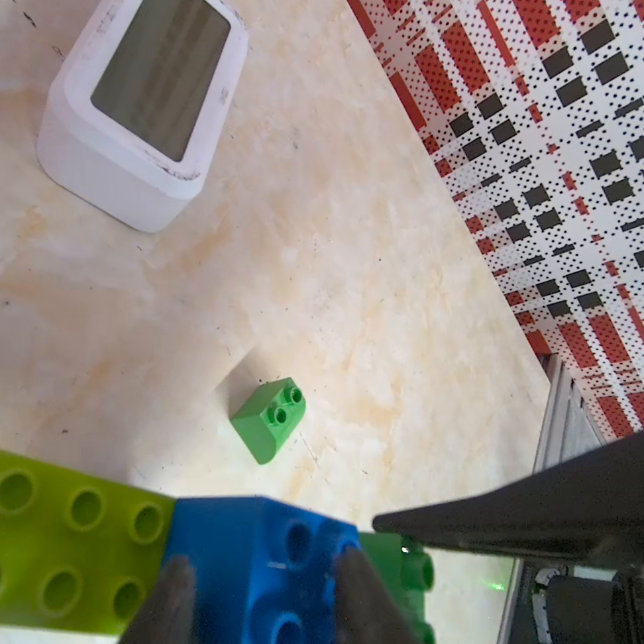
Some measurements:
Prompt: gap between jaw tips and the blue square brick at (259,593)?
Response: 0.6 cm

